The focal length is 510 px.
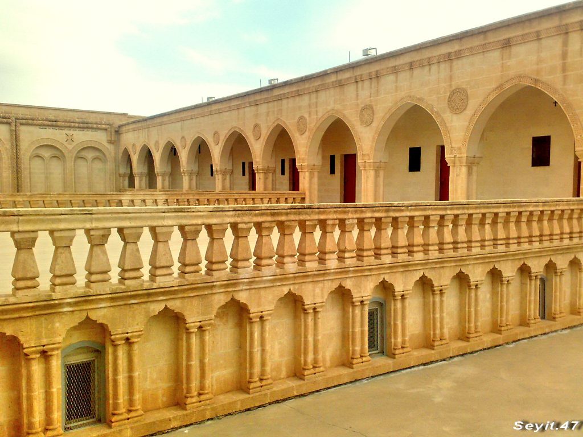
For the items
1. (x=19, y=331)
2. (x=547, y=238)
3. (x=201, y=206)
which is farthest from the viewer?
(x=547, y=238)

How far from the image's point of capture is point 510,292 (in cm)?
558

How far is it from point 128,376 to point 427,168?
1296 cm

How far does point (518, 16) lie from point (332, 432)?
9.17 meters

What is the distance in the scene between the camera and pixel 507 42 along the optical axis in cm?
1002

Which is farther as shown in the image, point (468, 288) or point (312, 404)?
point (468, 288)

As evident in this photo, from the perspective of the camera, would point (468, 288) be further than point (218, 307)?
Yes

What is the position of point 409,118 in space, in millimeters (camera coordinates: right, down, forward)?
(3521, -3010, 15414)

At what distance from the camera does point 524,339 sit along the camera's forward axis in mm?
5508

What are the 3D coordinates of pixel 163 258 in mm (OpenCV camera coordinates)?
(-837, 258, 3354)

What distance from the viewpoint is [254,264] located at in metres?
3.87

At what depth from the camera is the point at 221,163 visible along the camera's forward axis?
64.5 ft

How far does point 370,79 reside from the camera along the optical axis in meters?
13.0

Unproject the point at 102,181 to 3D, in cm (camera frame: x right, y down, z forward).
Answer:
(-1053, -207, 2862)

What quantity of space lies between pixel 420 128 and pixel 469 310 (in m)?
10.8

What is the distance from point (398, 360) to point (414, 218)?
1281 mm

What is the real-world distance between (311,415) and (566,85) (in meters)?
8.27

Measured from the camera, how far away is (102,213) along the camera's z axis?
10.2ft

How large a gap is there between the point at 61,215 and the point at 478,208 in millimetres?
3900

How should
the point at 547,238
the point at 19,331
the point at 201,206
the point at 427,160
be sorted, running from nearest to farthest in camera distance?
the point at 19,331 → the point at 201,206 → the point at 547,238 → the point at 427,160

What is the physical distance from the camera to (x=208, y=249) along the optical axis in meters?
3.62

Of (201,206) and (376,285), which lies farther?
(376,285)

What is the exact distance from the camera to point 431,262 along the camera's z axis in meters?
4.83
